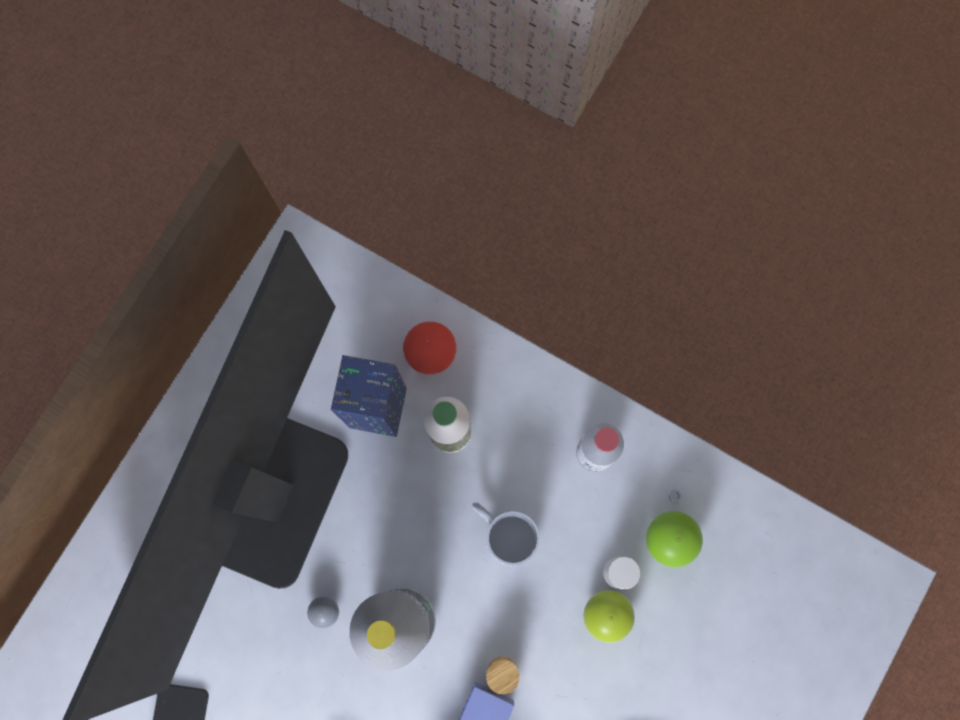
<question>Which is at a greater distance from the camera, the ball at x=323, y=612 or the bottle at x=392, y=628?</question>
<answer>The ball.</answer>
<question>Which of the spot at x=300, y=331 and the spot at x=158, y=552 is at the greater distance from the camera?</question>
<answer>The spot at x=300, y=331.</answer>
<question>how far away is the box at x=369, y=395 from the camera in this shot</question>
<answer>1.35 m.</answer>
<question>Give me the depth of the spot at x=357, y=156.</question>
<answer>2.35 m.</answer>
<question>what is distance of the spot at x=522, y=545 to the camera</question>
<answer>1.49 m.</answer>
